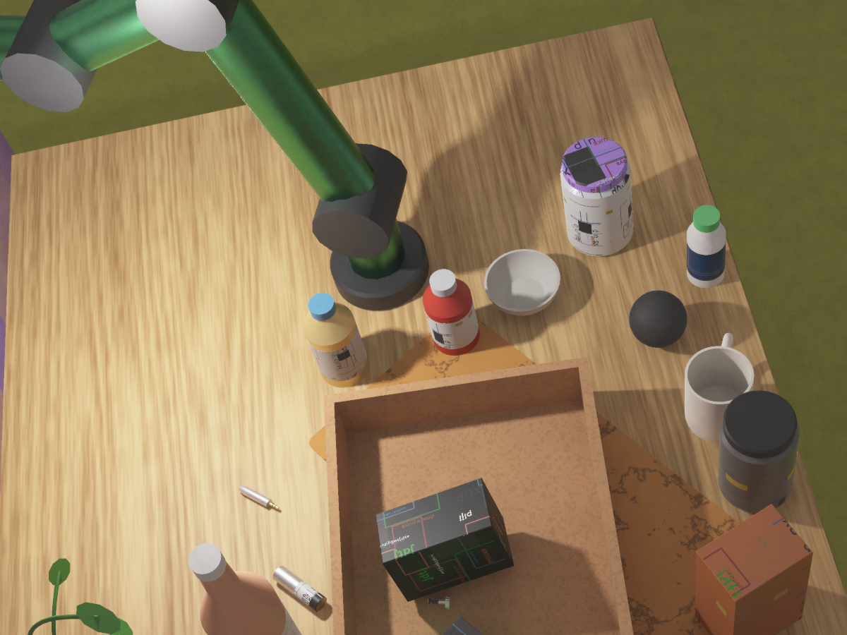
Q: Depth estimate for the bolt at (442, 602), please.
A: Approximately 5.0 feet.
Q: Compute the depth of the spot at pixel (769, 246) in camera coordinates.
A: It's about 8.3 feet away.
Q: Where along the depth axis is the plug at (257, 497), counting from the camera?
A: The depth is 5.3 feet.
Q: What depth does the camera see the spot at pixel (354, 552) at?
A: Estimated at 5.2 feet.
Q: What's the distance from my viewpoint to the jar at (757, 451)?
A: Close to 4.7 feet.
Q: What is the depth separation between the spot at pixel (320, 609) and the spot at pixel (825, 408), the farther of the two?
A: That's about 2.6 feet.
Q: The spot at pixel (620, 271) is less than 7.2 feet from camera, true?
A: Yep
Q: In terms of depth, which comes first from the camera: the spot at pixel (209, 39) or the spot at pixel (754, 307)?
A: The spot at pixel (209, 39) is closest.
